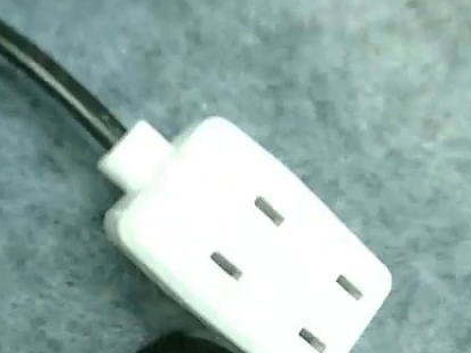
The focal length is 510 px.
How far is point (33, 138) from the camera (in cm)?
10.1
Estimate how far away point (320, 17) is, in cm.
9.3
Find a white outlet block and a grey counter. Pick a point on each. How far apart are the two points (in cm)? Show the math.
White outlet block: pixel (247, 258), depth: about 8.4 cm
Grey counter: pixel (470, 74), depth: about 9.8 cm
Difference in the image plane: about 5.5 cm
Depth difference = 9.8 - 8.4 = 1.4 cm
Straight-line distance = sqrt(difference in the image plane^2 + depth difference^2) = sqrt(5.5^2 + 1.4^2) = 5.7 cm
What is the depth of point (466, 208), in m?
0.11
